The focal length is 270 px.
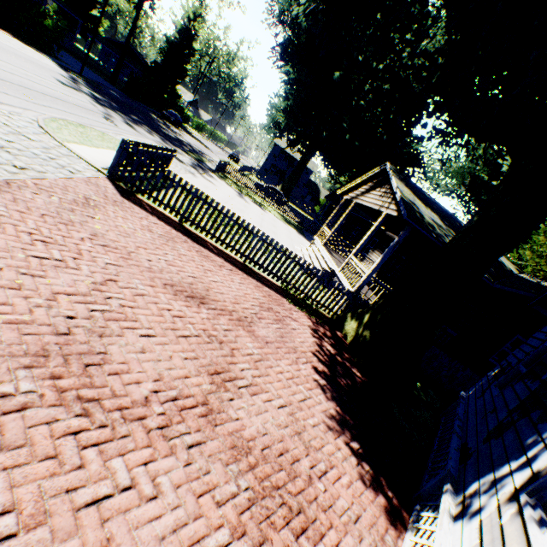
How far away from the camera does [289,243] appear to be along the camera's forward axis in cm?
1795

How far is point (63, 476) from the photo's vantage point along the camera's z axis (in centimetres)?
235

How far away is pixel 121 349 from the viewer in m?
3.73

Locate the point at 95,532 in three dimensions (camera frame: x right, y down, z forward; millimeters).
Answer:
(-1428, 2072, 2191)

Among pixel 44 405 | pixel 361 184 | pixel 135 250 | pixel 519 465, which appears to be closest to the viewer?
pixel 44 405

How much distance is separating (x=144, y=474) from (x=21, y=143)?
27.2 feet

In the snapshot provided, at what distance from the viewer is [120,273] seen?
5.06 meters

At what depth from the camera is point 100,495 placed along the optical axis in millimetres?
2389

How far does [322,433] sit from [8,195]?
706cm

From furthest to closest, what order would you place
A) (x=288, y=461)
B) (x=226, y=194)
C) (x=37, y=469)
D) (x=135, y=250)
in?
(x=226, y=194) → (x=135, y=250) → (x=288, y=461) → (x=37, y=469)

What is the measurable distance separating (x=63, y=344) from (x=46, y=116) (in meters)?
10.2

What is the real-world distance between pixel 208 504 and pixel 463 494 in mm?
3205

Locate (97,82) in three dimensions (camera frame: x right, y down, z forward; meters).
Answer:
(-17.83, -19.39, 27.77)

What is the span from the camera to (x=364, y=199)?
1575cm

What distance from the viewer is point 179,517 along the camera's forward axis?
2.59m

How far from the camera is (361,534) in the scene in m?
3.59

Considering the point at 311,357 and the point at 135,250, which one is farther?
the point at 311,357

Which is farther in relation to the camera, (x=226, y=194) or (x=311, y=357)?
(x=226, y=194)

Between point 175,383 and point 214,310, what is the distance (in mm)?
2240

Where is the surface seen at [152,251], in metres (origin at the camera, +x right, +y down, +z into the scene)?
(-2.83, -0.51, 6.40)

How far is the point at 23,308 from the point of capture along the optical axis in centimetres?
337

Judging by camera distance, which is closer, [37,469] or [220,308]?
[37,469]

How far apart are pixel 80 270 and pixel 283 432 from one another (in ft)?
13.7
